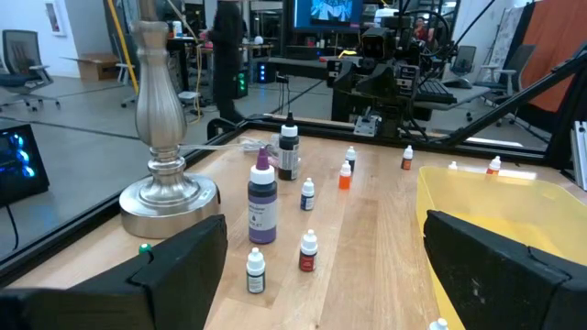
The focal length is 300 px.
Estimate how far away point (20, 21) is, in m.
4.303
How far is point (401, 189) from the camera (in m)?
0.518
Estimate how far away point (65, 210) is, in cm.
174.5
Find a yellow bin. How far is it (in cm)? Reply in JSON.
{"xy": [525, 209], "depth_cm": 41.9}
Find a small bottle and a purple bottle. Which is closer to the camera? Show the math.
Small bottle: pixel (255, 262), depth ≈ 28.2 cm
Purple bottle: pixel (261, 183), depth ≈ 32.9 cm
Compare the depths: 28.2 < 32.9
Closer to the camera: small bottle
